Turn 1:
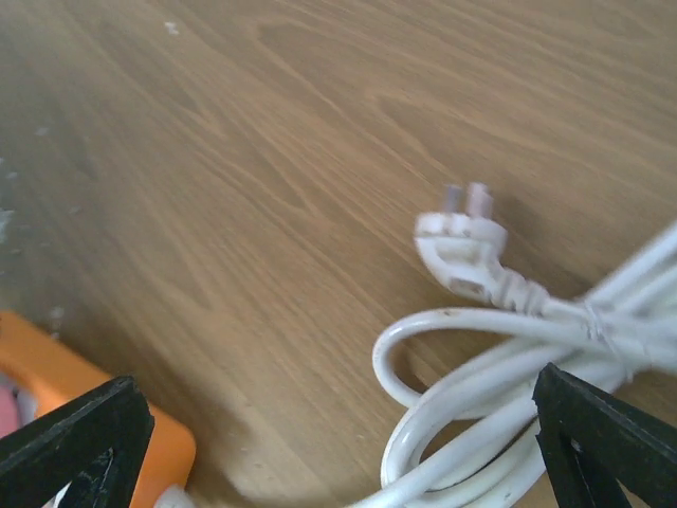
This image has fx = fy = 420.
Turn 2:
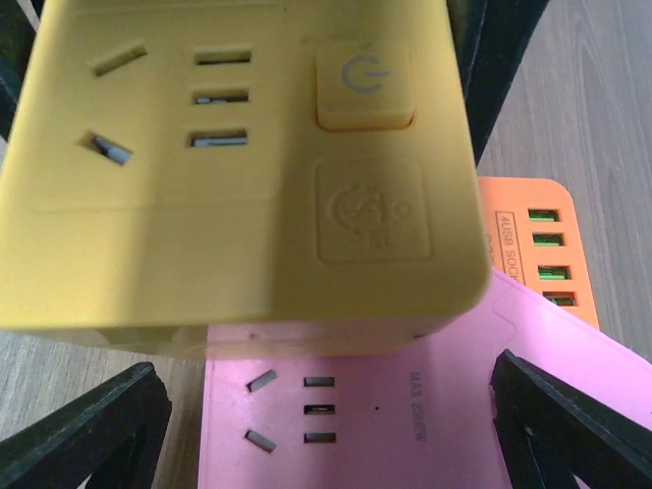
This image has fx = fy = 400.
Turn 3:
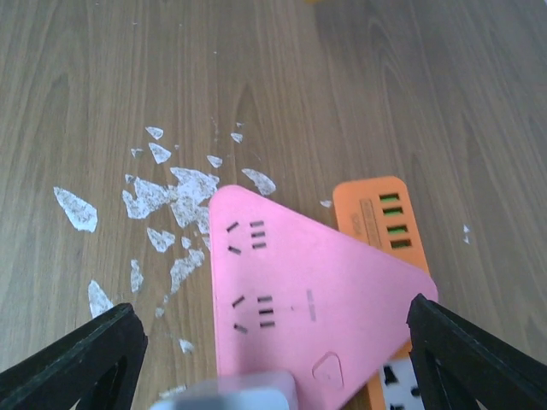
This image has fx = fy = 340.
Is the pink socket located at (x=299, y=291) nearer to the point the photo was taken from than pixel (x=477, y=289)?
yes
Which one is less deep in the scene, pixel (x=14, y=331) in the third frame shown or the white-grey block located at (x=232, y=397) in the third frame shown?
The white-grey block located at (x=232, y=397) in the third frame shown, it seems.
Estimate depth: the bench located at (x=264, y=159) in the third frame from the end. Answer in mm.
It's roughly 233 mm from the lens.
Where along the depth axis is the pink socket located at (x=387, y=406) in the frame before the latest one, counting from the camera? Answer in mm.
Around 94 mm.
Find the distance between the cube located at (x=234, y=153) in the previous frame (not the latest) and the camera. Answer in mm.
Looks like 46 mm.
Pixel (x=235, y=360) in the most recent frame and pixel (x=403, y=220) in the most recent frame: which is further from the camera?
Pixel (x=403, y=220) in the most recent frame is the farther one.
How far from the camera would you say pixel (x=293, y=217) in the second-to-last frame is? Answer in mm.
Pixel (x=293, y=217) in the second-to-last frame sits about 45 mm away.
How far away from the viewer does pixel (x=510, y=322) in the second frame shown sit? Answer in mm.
I'd estimate 100 mm.
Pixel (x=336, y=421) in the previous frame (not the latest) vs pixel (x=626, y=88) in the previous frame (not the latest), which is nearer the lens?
The nearer one is pixel (x=336, y=421) in the previous frame (not the latest).
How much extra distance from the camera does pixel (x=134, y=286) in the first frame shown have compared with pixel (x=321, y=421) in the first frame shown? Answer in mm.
Roughly 56 mm farther from the camera.
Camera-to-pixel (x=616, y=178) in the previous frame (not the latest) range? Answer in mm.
Pixel (x=616, y=178) in the previous frame (not the latest) sits about 246 mm away.
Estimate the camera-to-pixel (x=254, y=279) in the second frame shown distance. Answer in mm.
It's 43 mm away.
